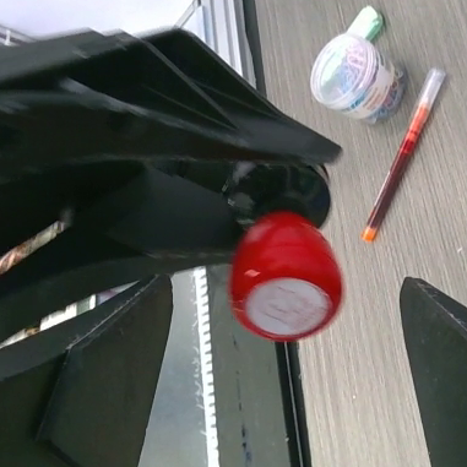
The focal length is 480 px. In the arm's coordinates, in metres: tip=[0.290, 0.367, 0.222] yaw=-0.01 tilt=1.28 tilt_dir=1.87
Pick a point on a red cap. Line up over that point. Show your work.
Red cap: at (286, 276)
Spot straight below the gripper: (284, 284)
Gap right in the picture ~ 0.011 m
Gap up in the picture ~ 0.000 m
Picture right, in the arm's axes = (cos(yaw), sin(yaw)) = (cos(-0.01), sin(-0.01)) = (1.000, -0.010)
Picture up, in the arm's axes = (-sin(yaw), cos(yaw)) = (0.010, 1.000)
Move = gap right * picture right + gap up * picture up = 0.011 * (1.000, -0.010) + 0.000 * (0.010, 1.000) = (0.011, 0.000) m
Target = tip + move = (0.290, 0.367) + (0.011, 0.000) = (0.301, 0.367) m
Distance to move = sqrt(0.011**2 + 0.000**2) = 0.011 m
Lined up before moving (within 0.02 m)? 0.011 < 0.02, so yes
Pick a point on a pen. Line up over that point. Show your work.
Pen: at (398, 158)
Spot straight below the gripper: (284, 284)
Gap right in the picture ~ -0.082 m (measured in the arm's xy plane; from this camera angle, the point appears right of the landing spot)
Gap up in the picture ~ 0.130 m
Picture right, in the arm's axes = (cos(yaw), sin(yaw)) = (cos(-0.01), sin(-0.01)) = (1.000, -0.010)
Picture up, in the arm's axes = (-sin(yaw), cos(yaw)) = (0.010, 1.000)
Move = gap right * picture right + gap up * picture up = -0.082 * (1.000, -0.010) + 0.130 * (0.010, 1.000) = (-0.081, 0.131) m
Target = tip + move = (0.290, 0.367) + (-0.081, 0.131) = (0.209, 0.498) m
Distance to move = sqrt((-0.081)**2 + 0.131**2) = 0.154 m
Lined up before moving (within 0.02 m)? 0.154 >= 0.02, so no
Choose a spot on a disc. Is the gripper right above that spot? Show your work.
Disc: at (357, 76)
Spot straight below the gripper: (284, 284)
Gap right in the picture ~ -0.090 m (measured in the arm's xy plane; from this camera angle, the point appears right of the landing spot)
Gap up in the picture ~ 0.189 m
Picture right, in the arm's axes = (cos(yaw), sin(yaw)) = (cos(-0.01), sin(-0.01)) = (1.000, -0.010)
Picture up, in the arm's axes = (-sin(yaw), cos(yaw)) = (0.010, 1.000)
Move = gap right * picture right + gap up * picture up = -0.090 * (1.000, -0.010) + 0.189 * (0.010, 1.000) = (-0.088, 0.190) m
Target = tip + move = (0.290, 0.367) + (-0.088, 0.190) = (0.202, 0.557) m
Distance to move = sqrt((-0.088)**2 + 0.190**2) = 0.209 m
Lined up (within 0.02 m)? 0.209 >= 0.02, so no
